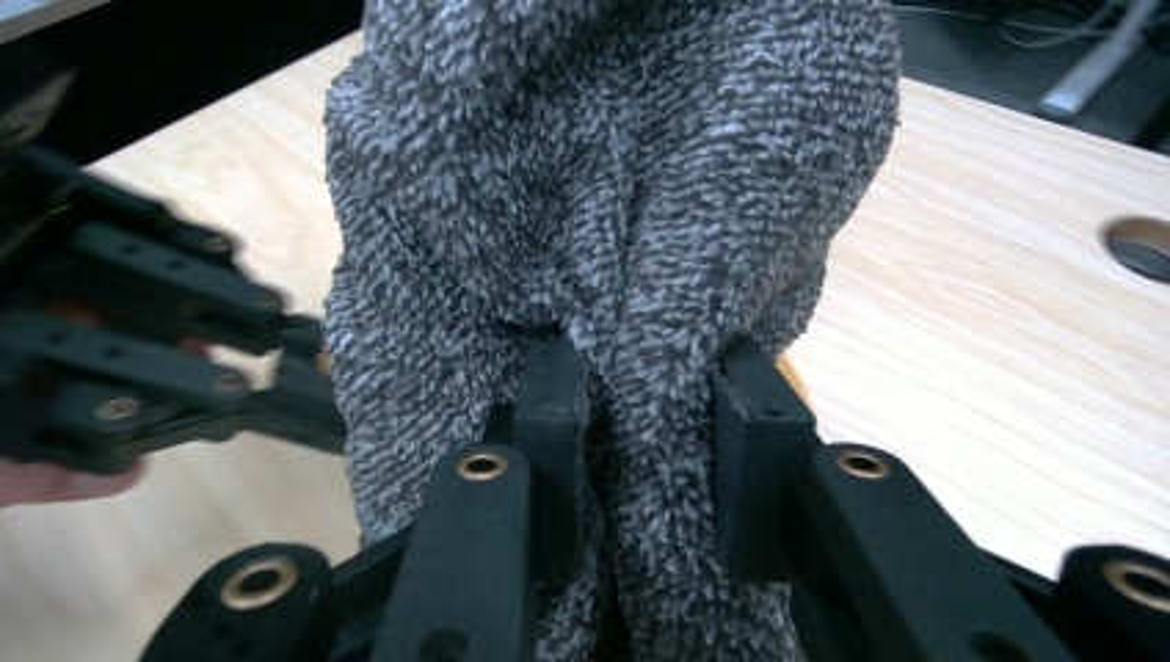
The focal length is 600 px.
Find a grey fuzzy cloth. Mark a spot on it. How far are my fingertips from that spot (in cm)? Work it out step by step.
Where the fingertips would meet: pixel (631, 365), depth ≈ 11.2 cm
Grey fuzzy cloth: pixel (622, 180), depth ≈ 8.7 cm
Forward = object depth − fingertip depth = 8.7 − 11.2 = -2.5 cm
Right of the fingertips ≈ -0.3 cm
Down from the fingertips ≈ -2.8 cm
Straight-line distance = √(forward² + right² + down²) = √((-2.5)² + (-0.3)² + (-2.8)²) = 3.8 cm
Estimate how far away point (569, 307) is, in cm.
8.9
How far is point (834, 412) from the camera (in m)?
0.255
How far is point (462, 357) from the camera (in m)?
0.088
